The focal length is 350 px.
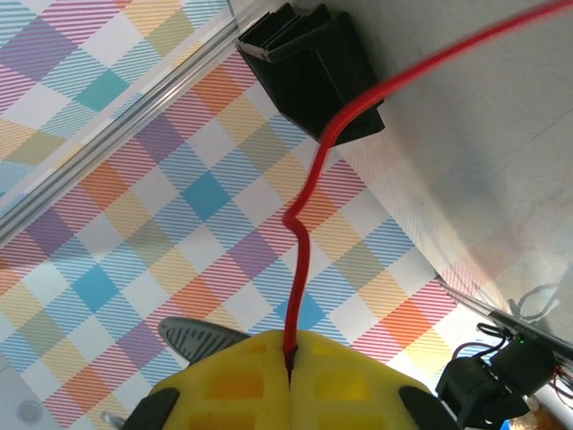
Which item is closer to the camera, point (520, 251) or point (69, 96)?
point (520, 251)

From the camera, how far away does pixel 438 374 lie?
818mm

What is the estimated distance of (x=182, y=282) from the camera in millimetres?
834

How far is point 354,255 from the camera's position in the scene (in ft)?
2.676

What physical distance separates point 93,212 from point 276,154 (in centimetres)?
46.0

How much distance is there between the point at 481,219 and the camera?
14.86 inches

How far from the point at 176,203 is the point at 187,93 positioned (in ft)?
0.853

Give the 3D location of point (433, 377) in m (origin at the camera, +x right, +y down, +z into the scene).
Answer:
(0.355, 0.378, 0.819)

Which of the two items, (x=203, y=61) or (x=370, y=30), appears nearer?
(x=370, y=30)

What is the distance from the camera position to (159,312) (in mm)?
839

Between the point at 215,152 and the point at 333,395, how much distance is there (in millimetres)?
792

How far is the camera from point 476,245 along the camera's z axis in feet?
1.454

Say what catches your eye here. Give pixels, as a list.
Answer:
- black block (313,62)

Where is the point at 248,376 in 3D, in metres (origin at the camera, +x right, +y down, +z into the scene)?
(-0.007, 0.032, 0.071)

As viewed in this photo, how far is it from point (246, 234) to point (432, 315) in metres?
0.473

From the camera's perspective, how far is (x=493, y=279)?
1.552 feet

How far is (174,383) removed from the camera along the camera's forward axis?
65 mm

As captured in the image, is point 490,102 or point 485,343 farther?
point 485,343
